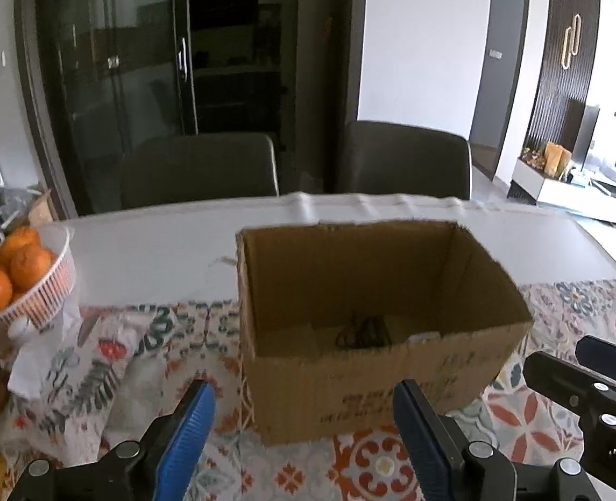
How far off is the spot at [94, 397] from whoever took this picture? (in millimetres) A rough figure will do. Format: JSON -> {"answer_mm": 261}
Please tell me whether the spot at [160, 272] or the spot at [123, 47] is farther from the camera. Format: JSON -> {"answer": "spot at [123, 47]"}
How much distance separates the camera from the spot at [360, 265]? (in millimetres) A rough figure will do. Format: JSON -> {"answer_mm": 337}
How far does the camera sit from the spot at [100, 468]? (in millimetres) A rough figure will do. Format: JSON -> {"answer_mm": 57}
What's the depth of the spot at [284, 451] in this frame? (in millimetres) A rough figure will do. Format: JSON -> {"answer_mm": 274}
Guess how far the spot at [38, 446] is from the lens. (in millimetres) A rough figure will do. Format: JSON -> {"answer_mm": 210}
